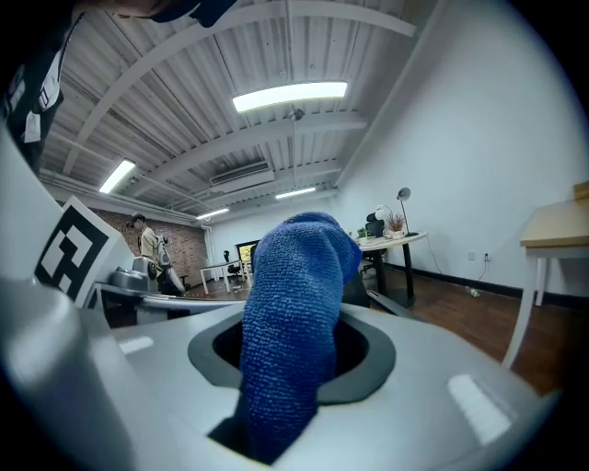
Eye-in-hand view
### How far does the point at <344, 155> lie from the point of view of this shot?
1) 4.87 metres 2) 3.13 metres
2

### Say the depth of the point at <408, 240>.
1) 1.60 metres 2) 1.01 metres
2

### Compute the depth difference, the point at <265, 202> minus the point at <267, 129>.
1) 2.93 metres 2) 0.72 metres 3) 1.45 metres 4) 0.36 metres
1

### what depth is the point at <377, 161> at
1) 2.16 metres 2) 4.05 metres
1

